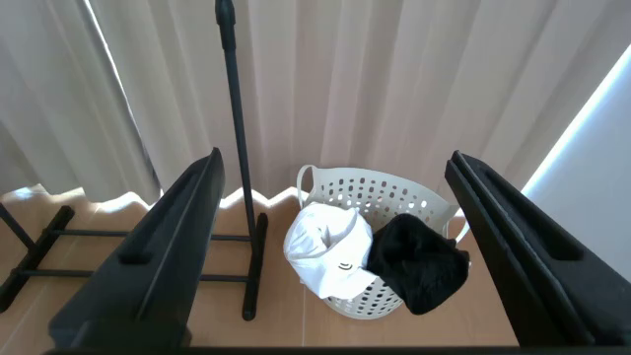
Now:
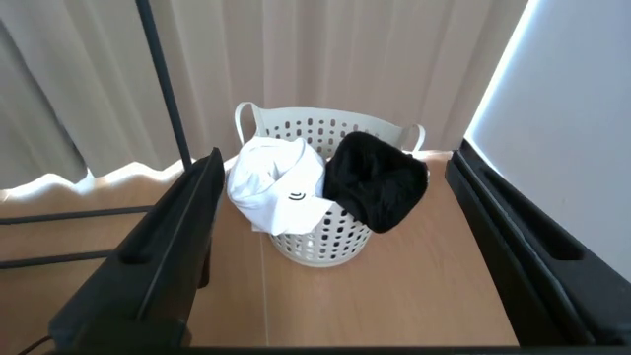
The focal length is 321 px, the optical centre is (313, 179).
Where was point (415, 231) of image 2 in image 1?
hidden
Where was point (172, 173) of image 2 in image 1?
[232, 200]
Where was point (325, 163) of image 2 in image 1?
[373, 234]
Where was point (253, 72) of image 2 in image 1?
[315, 128]
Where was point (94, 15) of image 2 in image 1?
[189, 77]
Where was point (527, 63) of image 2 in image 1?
[587, 146]
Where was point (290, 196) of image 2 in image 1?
[339, 265]
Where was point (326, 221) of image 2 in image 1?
[368, 288]
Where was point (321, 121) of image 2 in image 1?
[373, 181]
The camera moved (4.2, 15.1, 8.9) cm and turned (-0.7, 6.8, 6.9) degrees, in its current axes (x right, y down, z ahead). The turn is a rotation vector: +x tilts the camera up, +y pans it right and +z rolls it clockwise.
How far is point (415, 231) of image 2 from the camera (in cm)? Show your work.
Same point in image 1: hidden, so can't triangulate
Depth: about 102.4 cm
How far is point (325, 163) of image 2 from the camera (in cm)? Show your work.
Same point in image 1: (373, 234)
Lens distortion: small
Corrected for the turn = (373, 234) rotated by (0.7, -6.8, -6.9) degrees = (340, 224)
Shift in y = 224 - 163 = 61 px
Pixels from centre = 224 - 179 = 45 px
Depth = (focal length * move down - pixels from centre * move ahead) / shift = (321 * 15.1 - 45 * 8.9) / 61 = (4847.1 - 400.5) / 61 = 4446.6 / 61 = 72.9 cm
